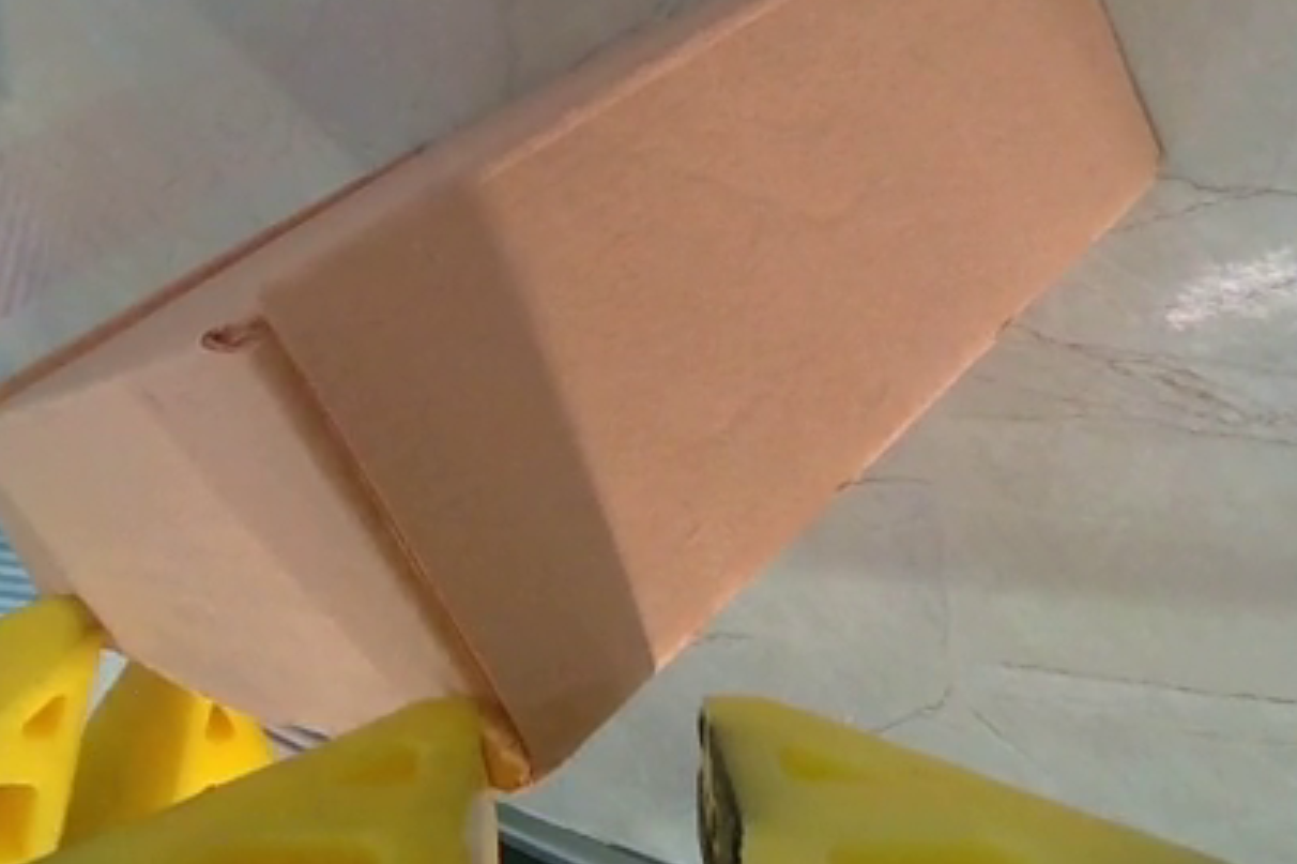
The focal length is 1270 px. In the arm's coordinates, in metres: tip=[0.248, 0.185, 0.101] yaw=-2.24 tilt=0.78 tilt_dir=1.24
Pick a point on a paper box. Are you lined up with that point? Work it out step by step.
Paper box: pixel (476, 432)
Spot straight below the gripper: (755, 608)
Gap right in the picture ~ -0.018 m
Gap up in the picture ~ 0.019 m
Picture right, in the arm's axes = (cos(yaw), sin(yaw)) = (cos(-2.24), sin(-2.24)) = (-0.620, -0.784)
Picture up, in the arm's axes = (-sin(yaw), cos(yaw)) = (0.784, -0.620)
Move = gap right * picture right + gap up * picture up = -0.018 * (-0.620, -0.784) + 0.019 * (0.784, -0.620) = (0.026, 0.002) m
Goal = tip + move = (0.248, 0.185) + (0.026, 0.002) = (0.274, 0.187) m
Length of the move = sqrt(0.026**2 + 0.002**2) = 0.026 m
Lined up (within 0.02 m)? 0.026 >= 0.02, so no
